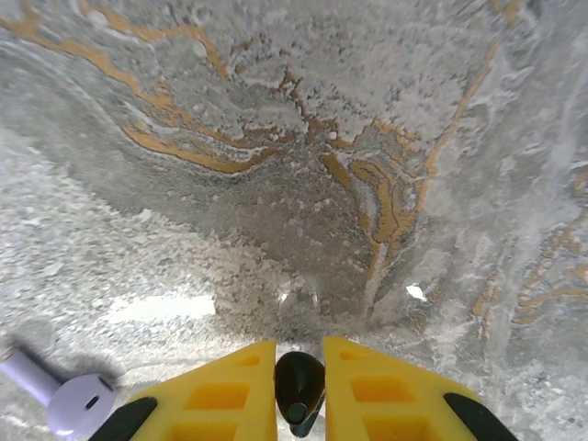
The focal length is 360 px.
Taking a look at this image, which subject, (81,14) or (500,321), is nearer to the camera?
(81,14)

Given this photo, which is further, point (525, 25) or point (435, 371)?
point (435, 371)

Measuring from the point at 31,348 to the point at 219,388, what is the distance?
66mm

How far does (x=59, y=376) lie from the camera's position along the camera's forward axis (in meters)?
0.104

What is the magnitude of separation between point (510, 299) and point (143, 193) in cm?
10.0

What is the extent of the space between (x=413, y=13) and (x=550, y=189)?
53 millimetres

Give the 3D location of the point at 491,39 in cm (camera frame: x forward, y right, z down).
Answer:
(7.4, 4.1, -3.8)

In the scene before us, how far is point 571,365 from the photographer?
0.106 meters

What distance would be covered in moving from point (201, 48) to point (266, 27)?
0.046 feet

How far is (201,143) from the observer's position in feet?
0.264

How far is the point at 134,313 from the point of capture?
97 mm

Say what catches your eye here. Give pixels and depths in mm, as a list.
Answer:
- earbud (299, 390): 86 mm

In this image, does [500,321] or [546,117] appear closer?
[546,117]

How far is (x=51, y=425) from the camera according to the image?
95mm

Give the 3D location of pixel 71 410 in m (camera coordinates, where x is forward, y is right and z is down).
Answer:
(0.097, -0.061, 0.052)

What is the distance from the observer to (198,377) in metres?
0.072

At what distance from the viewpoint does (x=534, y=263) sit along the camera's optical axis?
0.094m

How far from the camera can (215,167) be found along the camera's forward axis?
0.271ft
